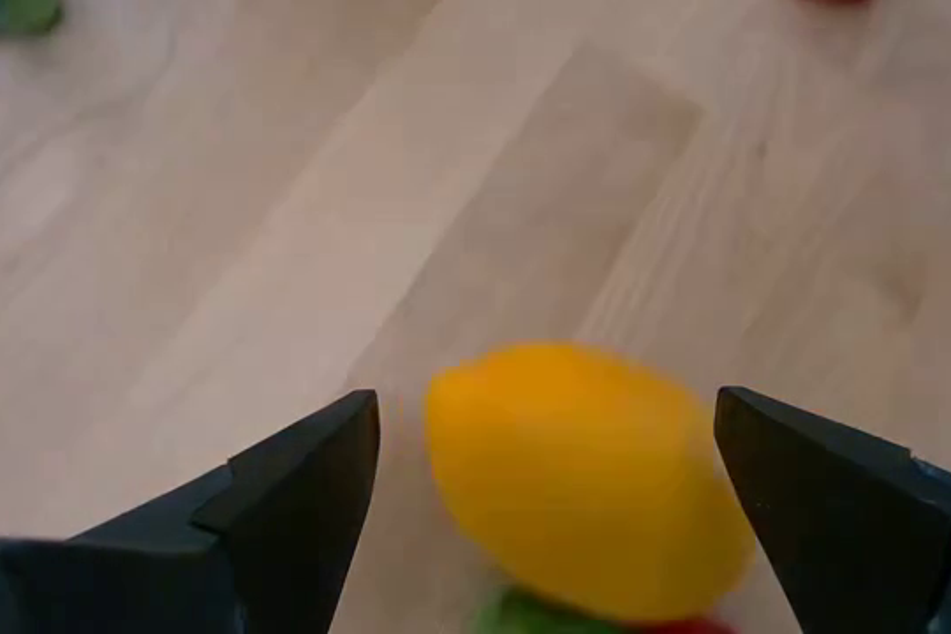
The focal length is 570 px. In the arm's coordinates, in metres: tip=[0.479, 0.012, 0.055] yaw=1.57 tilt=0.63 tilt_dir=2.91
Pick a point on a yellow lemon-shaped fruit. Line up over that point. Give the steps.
Yellow lemon-shaped fruit: pixel (585, 476)
Where the gripper would land: (539, 424)
Gap right in the image ~ 0.009 m
Gap up in the image ~ -0.010 m
Image right, in the arm's axes = (cos(yaw), sin(yaw)) = (cos(1.57), sin(1.57)) = (0.001, 1.000)
Image up, in the arm's axes = (-sin(yaw), cos(yaw)) = (-1.000, 0.001)
Move = gap right * image right + gap up * image up = 0.009 * (0.001, 1.000) + (-0.010) * (-1.000, 0.001) = (0.010, 0.009) m
Target = tip + move = (0.479, 0.012) + (0.010, 0.009) = (0.489, 0.021) m
Length of the move = sqrt(0.010**2 + 0.009**2) = 0.013 m
Lined up before moving (within 0.02 m)? 0.013 < 0.02, so yes
